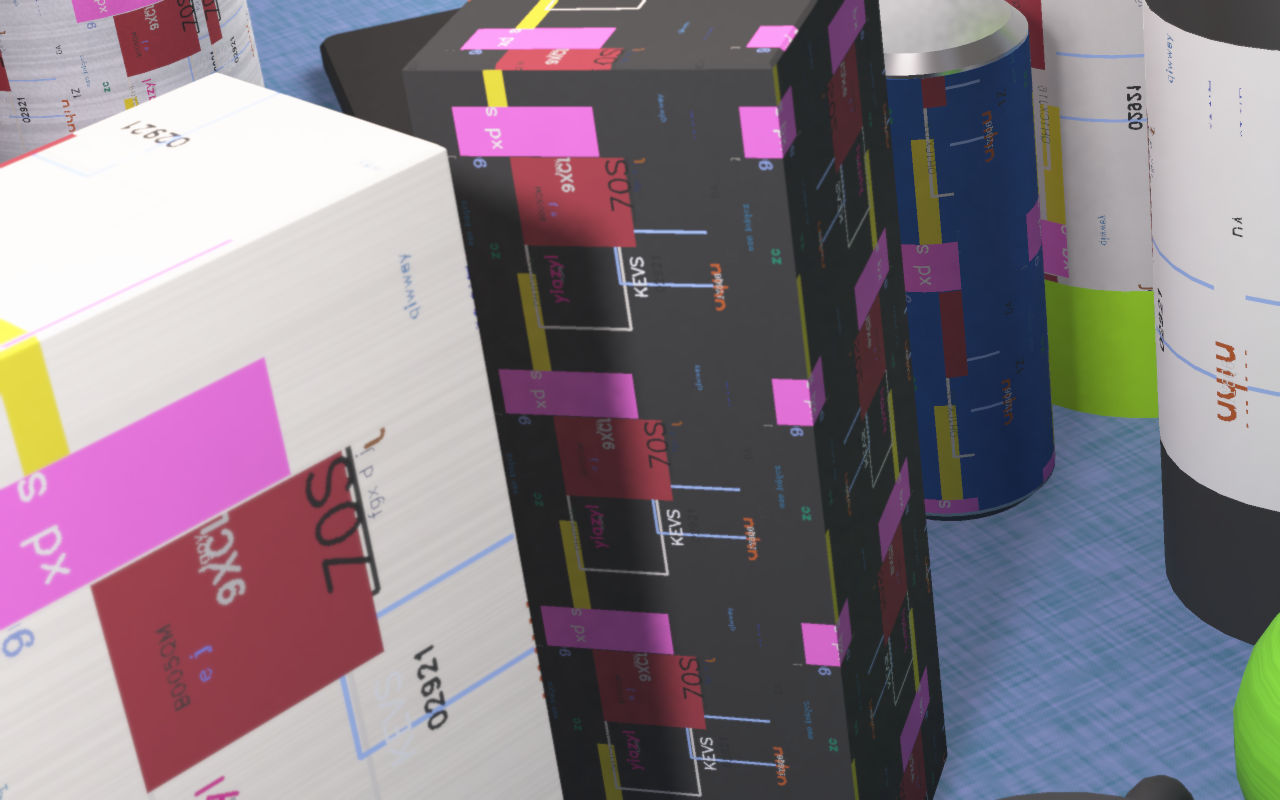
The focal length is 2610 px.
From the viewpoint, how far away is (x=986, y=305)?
2.175 ft

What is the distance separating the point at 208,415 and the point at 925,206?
30.3 centimetres

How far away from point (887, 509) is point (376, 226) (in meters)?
0.180

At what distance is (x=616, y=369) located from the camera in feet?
1.606

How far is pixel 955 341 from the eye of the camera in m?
0.666

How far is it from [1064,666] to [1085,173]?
14.3cm

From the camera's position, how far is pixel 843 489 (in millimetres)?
506

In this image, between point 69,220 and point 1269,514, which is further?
point 1269,514

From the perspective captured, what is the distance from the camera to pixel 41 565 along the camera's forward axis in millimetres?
368

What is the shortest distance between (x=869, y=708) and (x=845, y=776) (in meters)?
0.017

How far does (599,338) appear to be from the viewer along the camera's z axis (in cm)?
48.7

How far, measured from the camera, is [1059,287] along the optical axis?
2.372 ft

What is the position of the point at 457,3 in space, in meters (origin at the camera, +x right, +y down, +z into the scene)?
(-0.077, -0.168, 1.106)

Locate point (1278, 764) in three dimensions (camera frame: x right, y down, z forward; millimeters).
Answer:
(126, 72, 516)

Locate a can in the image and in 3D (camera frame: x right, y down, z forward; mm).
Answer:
(971, 250), at (83, -38, 655)

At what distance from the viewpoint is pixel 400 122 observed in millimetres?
965

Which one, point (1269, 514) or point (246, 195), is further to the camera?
point (1269, 514)
